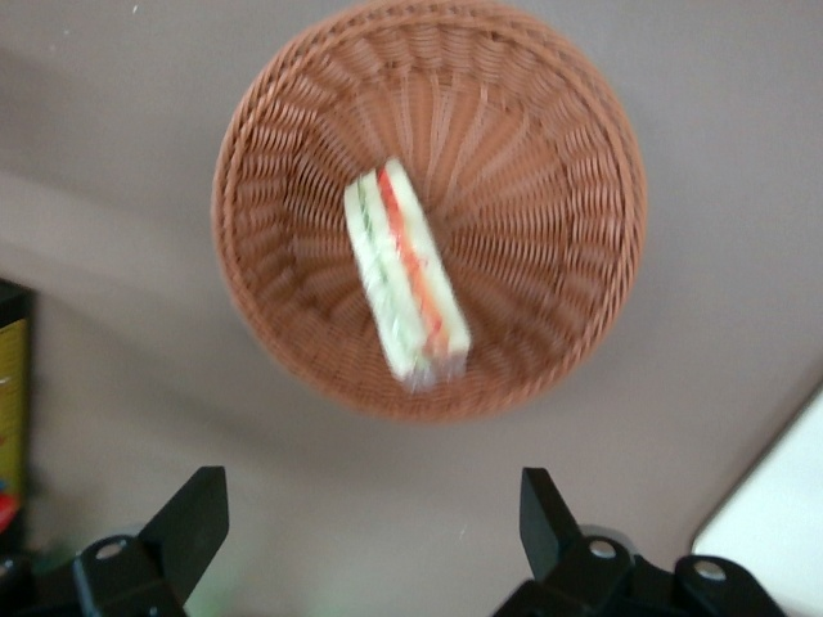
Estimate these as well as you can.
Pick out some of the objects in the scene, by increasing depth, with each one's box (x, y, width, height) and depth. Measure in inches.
1. wrapped sandwich: [345, 159, 126, 232]; 11.4 in
2. wicker basket: [213, 0, 433, 422]; 14.1 in
3. white board: [693, 389, 130, 228]; 18.4 in

